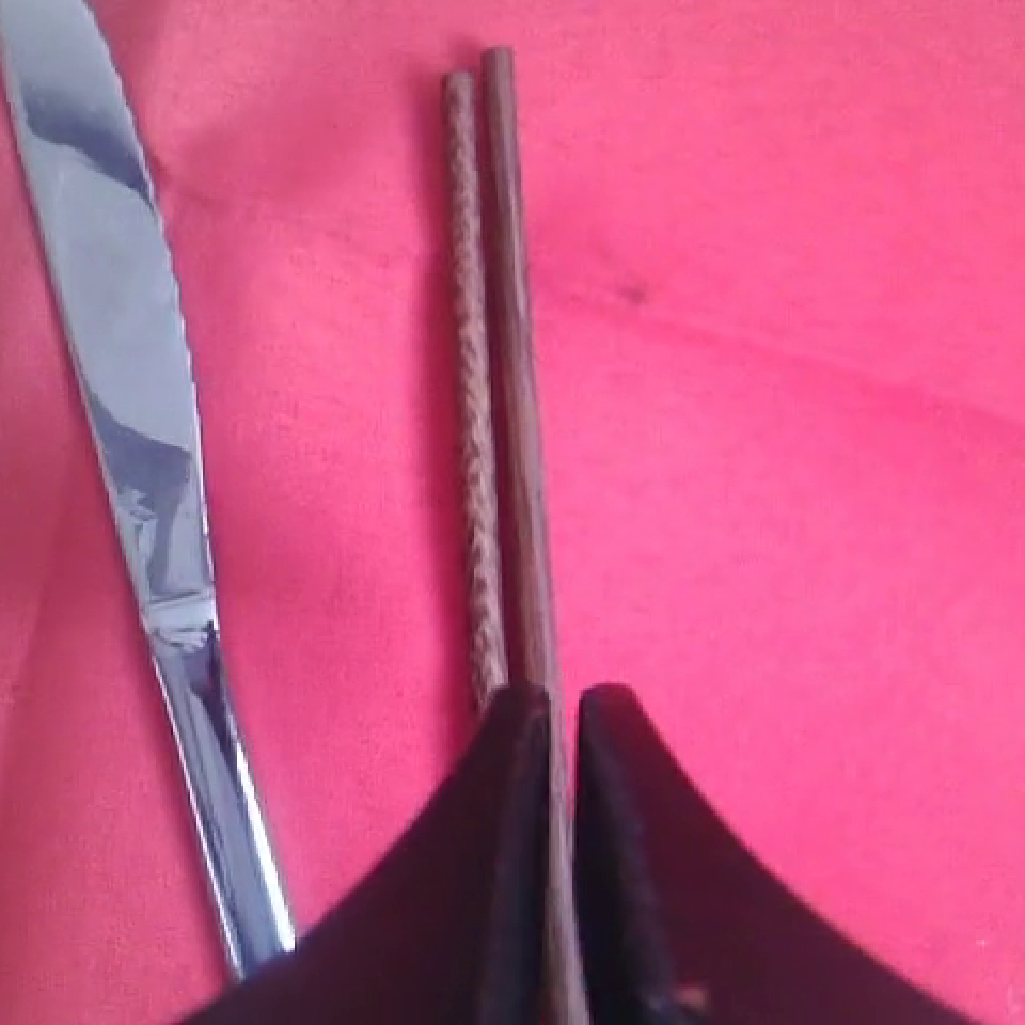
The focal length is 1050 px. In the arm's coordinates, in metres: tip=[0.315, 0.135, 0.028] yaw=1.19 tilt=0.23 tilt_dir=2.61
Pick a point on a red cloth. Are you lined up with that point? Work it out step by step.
Red cloth: pixel (891, 282)
Going straight down, the gripper lands at: (539, 647)
Offset right in the picture ≈ 0.054 m
Offset up in the picture ≈ 0.057 m
Picture right, in the arm's axes = (cos(yaw), sin(yaw)) = (cos(1.19), sin(1.19)) = (0.372, 0.928)
Picture up, in the arm's axes = (-sin(yaw), cos(yaw)) = (-0.928, 0.372)
Move = offset right · picture right + offset up · picture up = 0.054 · (0.372, 0.928) + 0.057 · (-0.928, 0.372) = (-0.033, 0.071) m
New position = tip + move = (0.315, 0.135) + (-0.033, 0.071) = (0.282, 0.206) m
Distance to move = √((-0.033)² + 0.071²) = 0.078 m
Lined up (within 0.02 m)? 0.078 ≥ 0.02, so no
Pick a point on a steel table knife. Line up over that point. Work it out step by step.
Steel table knife: pixel (107, 257)
Going straight down, the gripper lands at: (539, 647)
Offset right in the picture ≈ -0.065 m
Offset up in the picture ≈ 0.057 m
Picture right, in the arm's axes = (cos(yaw), sin(yaw)) = (cos(1.19), sin(1.19)) = (0.372, 0.928)
Picture up, in the arm's axes = (-sin(yaw), cos(yaw)) = (-0.928, 0.372)
Move = offset right · picture right + offset up · picture up = -0.065 · (0.372, 0.928) + 0.057 · (-0.928, 0.372) = (-0.077, -0.039) m
New position = tip + move = (0.315, 0.135) + (-0.077, -0.039) = (0.238, 0.096) m
Distance to move = √((-0.077)² + (-0.039)²) = 0.086 m
Lined up before the move (within 0.02 m)? 0.086 ≥ 0.02, so no
